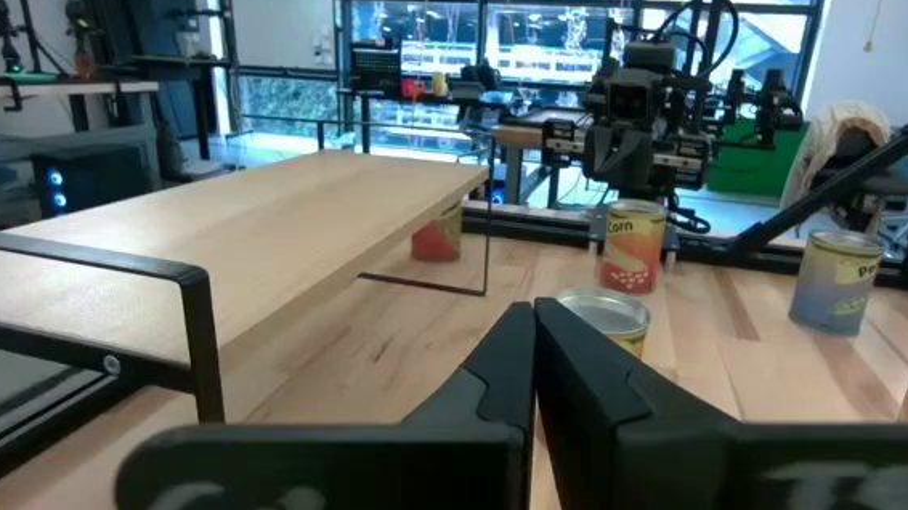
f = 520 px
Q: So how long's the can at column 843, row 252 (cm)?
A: 10.5
